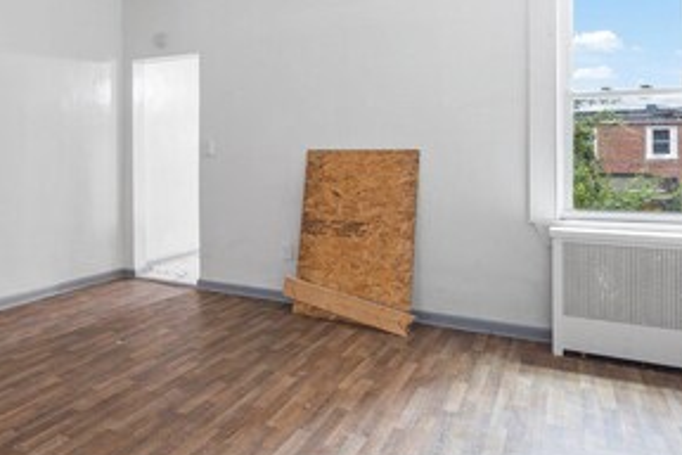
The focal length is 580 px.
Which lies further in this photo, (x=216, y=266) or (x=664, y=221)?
(x=216, y=266)

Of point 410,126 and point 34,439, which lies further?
point 410,126

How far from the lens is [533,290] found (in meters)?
4.44

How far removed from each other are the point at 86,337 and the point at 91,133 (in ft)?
7.12

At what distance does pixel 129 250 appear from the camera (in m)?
5.56

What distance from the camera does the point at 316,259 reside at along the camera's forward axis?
4.78 metres

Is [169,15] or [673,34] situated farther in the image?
[169,15]

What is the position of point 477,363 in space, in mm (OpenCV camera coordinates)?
(718, 767, 3883)

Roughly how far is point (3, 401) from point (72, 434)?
538 mm

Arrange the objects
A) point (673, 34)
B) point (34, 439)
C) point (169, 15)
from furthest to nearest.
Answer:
1. point (169, 15)
2. point (673, 34)
3. point (34, 439)

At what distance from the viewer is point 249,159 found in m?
5.07

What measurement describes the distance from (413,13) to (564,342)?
2.43 meters

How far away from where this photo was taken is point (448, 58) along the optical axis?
176 inches

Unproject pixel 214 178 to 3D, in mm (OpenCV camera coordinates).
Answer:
(-1177, -448, 5195)

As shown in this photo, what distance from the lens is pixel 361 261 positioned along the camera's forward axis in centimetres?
466

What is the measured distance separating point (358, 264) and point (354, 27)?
1849 millimetres

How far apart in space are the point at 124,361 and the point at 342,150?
94.1 inches

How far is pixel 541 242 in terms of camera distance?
4.41 metres

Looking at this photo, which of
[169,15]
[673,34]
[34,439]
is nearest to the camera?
[34,439]

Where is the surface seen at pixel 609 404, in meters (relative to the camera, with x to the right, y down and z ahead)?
(1.22, 0.82, 3.43)

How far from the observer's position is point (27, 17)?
419 cm

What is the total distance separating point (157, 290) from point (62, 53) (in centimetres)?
231

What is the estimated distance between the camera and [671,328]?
395 cm
